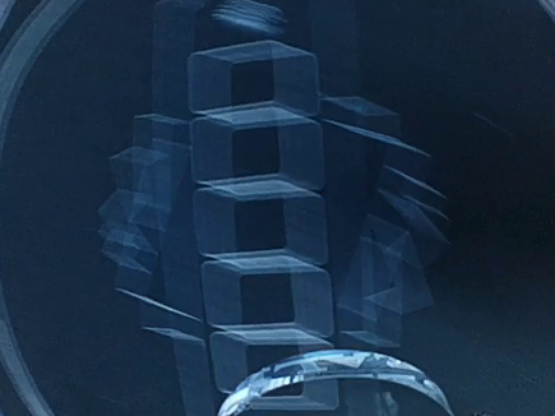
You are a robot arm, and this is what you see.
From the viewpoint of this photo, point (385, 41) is 7.7 in away.
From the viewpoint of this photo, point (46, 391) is 9.1 in away.
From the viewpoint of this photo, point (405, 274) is 7.5 in away.
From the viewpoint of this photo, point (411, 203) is 7.5 in away.
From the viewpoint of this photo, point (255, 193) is 8.1 in away.
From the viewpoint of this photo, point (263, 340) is 8.0 in away.
